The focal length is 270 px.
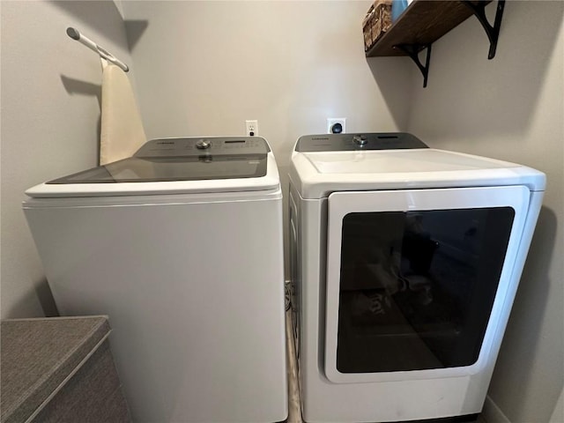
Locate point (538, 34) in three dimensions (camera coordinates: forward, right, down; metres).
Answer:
(0.84, 0.79, -0.54)

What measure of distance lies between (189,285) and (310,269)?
0.37m

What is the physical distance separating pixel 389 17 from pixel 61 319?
5.55 feet

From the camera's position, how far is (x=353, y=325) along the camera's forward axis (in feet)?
3.03

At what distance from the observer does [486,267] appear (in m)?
0.87

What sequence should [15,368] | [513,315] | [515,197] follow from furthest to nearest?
[513,315], [515,197], [15,368]

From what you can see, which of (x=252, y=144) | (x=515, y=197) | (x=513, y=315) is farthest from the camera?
(x=252, y=144)

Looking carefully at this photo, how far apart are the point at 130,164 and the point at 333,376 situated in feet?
3.67

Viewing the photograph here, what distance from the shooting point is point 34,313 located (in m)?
0.92

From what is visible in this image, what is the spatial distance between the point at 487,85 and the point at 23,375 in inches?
65.2

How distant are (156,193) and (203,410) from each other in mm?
792

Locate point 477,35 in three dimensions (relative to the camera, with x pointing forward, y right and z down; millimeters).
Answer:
(1116, 795, -716)

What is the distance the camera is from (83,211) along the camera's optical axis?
75 cm

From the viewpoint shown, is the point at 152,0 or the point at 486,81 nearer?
the point at 486,81

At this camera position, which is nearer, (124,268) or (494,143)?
(124,268)

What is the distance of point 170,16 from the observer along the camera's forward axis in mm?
1537

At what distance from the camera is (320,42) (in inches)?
63.3

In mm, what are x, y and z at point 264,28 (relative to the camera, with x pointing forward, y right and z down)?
(1573, -99, -1050)

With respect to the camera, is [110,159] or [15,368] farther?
[110,159]

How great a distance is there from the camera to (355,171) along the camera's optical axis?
0.86 metres

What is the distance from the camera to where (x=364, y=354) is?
3.14 feet

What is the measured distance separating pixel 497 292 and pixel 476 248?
7.1 inches

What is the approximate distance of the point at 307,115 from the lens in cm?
172
